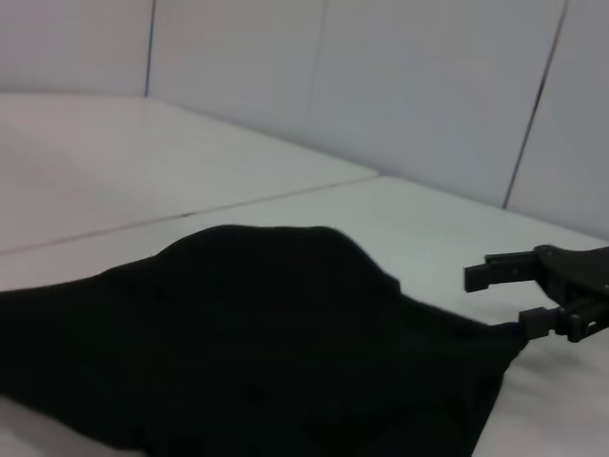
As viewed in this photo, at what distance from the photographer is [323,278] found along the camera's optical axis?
1.412 feet

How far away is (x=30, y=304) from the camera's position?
1.121 ft

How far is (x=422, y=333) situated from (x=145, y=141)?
549 millimetres

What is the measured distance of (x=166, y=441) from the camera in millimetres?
270

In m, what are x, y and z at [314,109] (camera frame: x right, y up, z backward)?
(0.027, 0.201, -0.955)

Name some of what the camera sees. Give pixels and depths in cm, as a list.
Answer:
- shirt (258,352): 34.2 cm

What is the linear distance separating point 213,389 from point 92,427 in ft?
0.203

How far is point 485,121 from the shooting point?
809 millimetres

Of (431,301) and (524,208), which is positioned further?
(524,208)

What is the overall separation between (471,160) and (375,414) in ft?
1.945

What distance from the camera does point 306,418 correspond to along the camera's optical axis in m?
0.300

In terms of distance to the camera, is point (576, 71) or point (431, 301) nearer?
point (431, 301)

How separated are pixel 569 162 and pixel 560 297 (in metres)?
0.433

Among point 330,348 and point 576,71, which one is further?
point 576,71

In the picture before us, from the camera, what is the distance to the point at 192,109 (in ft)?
3.580

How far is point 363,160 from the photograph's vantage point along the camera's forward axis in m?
0.926

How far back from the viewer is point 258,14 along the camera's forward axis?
38.22 inches

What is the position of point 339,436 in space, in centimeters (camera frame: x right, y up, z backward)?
(2.1, -10.4, -29.6)
